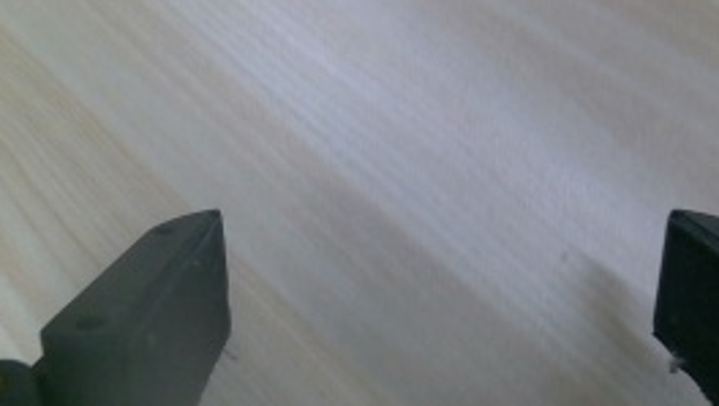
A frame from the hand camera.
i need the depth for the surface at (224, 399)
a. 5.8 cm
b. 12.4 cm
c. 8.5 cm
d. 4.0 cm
b
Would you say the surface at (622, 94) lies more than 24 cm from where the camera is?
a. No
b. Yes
a
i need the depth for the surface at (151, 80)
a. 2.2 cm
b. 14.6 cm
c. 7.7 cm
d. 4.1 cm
b
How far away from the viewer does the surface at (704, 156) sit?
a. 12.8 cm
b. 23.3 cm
a
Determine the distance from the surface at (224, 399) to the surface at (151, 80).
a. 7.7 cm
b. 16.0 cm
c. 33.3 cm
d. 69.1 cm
a
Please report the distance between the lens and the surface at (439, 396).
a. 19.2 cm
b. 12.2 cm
b
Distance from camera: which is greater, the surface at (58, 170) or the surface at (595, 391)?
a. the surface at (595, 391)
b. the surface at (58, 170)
b
